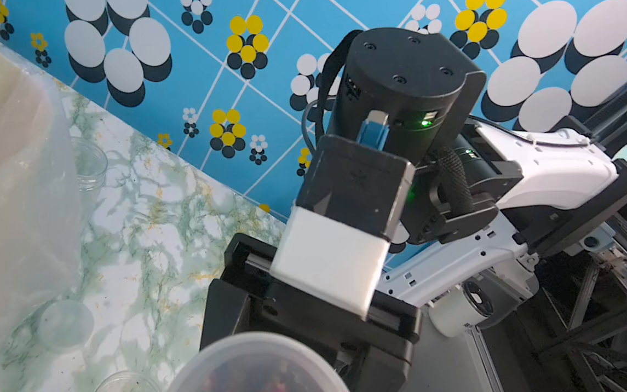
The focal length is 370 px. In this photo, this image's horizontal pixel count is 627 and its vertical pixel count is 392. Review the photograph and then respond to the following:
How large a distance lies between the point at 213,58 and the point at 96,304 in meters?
0.458

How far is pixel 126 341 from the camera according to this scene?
0.412 meters

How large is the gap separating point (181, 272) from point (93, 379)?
19.8 centimetres

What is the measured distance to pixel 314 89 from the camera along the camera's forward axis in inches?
28.12

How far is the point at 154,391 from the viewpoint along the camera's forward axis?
1.306 ft

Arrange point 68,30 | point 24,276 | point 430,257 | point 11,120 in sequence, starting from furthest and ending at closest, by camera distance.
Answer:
1. point 68,30
2. point 430,257
3. point 11,120
4. point 24,276

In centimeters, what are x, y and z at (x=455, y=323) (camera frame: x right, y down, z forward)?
(30.9, 27.2, 88.5)

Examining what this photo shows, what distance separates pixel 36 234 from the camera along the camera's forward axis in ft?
0.592

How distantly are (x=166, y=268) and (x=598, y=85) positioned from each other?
76.7 cm

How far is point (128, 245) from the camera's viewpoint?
503 millimetres

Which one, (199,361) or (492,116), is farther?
(492,116)

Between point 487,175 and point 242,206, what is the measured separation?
21.82 inches

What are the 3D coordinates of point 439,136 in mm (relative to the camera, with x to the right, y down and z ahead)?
(65, -30, 216)

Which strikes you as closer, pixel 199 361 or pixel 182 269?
pixel 199 361

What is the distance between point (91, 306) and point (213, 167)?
0.433m

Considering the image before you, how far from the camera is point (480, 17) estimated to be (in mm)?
659

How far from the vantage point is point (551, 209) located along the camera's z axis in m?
0.451

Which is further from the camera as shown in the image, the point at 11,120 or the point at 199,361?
the point at 11,120

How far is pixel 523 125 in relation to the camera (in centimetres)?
75.6

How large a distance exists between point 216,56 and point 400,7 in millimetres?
320

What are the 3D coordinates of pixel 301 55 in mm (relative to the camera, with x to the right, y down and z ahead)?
(-28, -236, 680)

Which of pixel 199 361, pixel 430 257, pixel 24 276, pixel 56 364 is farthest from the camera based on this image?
pixel 430 257

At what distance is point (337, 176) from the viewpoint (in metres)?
0.120
